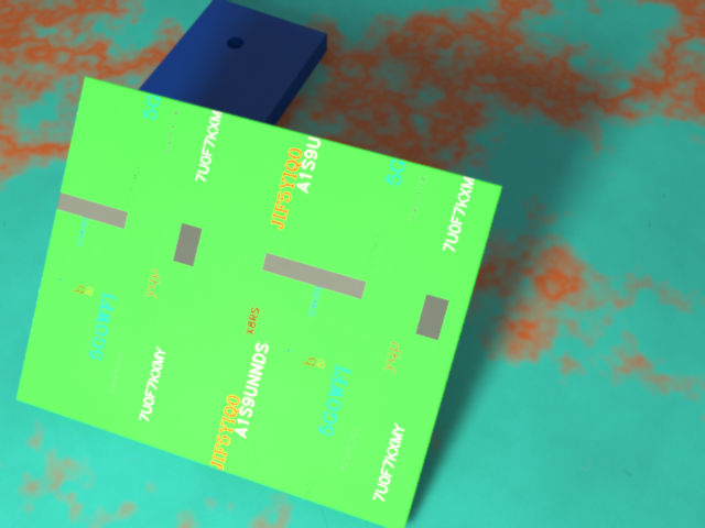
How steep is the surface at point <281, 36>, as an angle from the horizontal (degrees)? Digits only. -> 0
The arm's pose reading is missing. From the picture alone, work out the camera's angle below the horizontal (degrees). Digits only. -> 58
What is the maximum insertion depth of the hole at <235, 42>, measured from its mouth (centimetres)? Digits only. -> 0.6
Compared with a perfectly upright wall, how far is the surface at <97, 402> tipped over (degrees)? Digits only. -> 51
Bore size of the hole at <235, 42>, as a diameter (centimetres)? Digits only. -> 0.9
